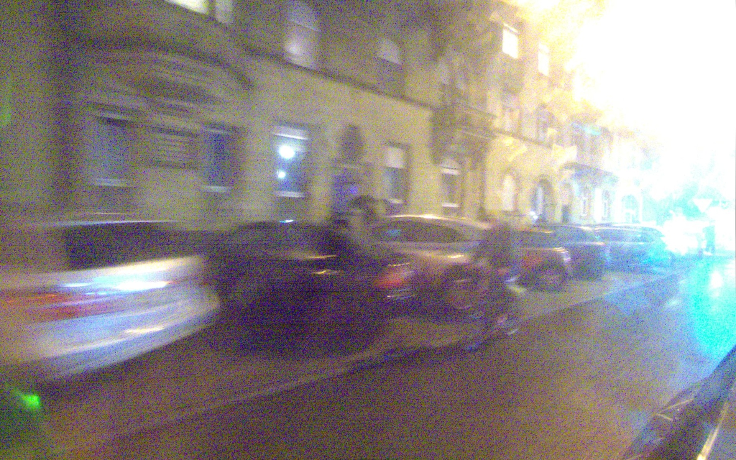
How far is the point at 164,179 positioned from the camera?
29.4 feet

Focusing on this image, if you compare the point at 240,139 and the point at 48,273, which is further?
the point at 240,139

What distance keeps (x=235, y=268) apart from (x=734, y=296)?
10627 mm

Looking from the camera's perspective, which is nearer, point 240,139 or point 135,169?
point 135,169

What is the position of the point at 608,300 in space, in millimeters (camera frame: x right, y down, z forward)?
(5119, 1505, 7936)

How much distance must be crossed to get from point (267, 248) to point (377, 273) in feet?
5.20

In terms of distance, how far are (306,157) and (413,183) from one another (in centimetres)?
448

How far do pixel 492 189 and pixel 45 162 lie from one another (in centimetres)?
1575

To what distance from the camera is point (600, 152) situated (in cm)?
2522

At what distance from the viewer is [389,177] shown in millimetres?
14447

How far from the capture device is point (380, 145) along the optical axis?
1319 centimetres

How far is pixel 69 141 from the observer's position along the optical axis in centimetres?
781

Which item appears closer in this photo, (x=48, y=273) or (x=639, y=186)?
(x=48, y=273)

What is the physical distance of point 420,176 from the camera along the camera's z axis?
570 inches

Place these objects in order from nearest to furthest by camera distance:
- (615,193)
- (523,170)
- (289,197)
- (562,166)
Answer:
(289,197), (523,170), (562,166), (615,193)

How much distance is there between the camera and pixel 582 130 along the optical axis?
24.2 m

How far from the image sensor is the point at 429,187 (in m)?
14.8

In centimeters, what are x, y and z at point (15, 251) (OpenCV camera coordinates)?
(-252, 18, 276)

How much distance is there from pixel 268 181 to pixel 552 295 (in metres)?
7.60

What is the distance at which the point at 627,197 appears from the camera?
2870cm

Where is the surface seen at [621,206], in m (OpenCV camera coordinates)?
(18.97, -1.33, 27.97)

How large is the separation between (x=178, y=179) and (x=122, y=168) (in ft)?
3.83

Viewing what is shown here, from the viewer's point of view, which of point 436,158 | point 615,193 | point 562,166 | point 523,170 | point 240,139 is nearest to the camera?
point 240,139
